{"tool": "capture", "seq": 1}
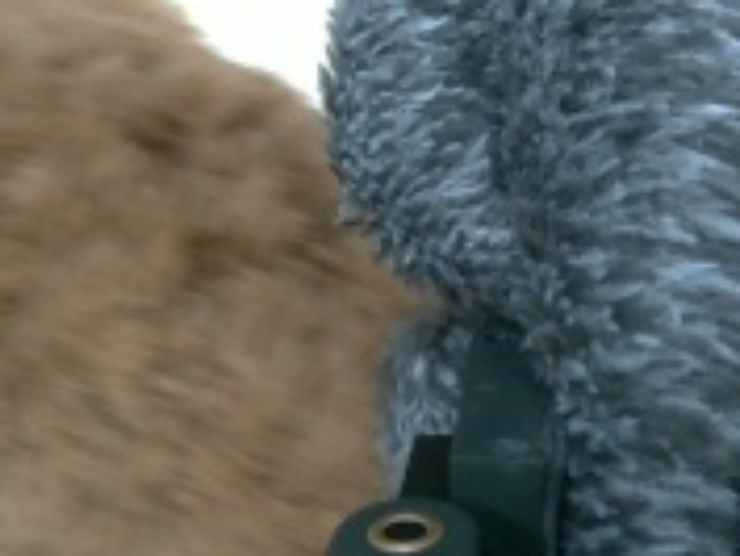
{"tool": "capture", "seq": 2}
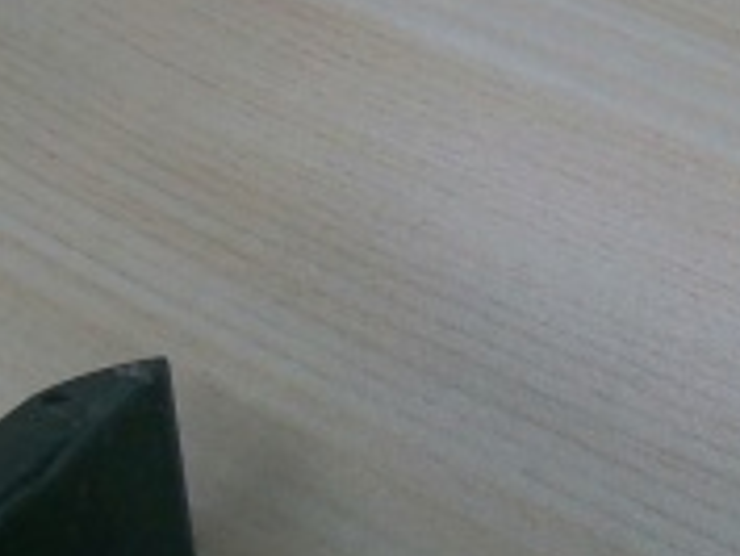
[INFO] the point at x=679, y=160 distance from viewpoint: 11.6 centimeters
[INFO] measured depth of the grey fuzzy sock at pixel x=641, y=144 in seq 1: 8.2 centimeters
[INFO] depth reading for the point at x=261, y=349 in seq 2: 11.3 centimeters
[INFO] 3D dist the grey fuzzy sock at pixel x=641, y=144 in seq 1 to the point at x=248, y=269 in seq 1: 8.0 centimeters
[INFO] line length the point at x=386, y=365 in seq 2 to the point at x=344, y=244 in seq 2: 1.8 centimeters
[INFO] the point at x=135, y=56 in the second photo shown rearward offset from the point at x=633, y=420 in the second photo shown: 4.1 centimeters
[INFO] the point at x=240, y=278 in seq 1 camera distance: 14.8 centimeters
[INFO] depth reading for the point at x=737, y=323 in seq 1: 7.9 centimeters
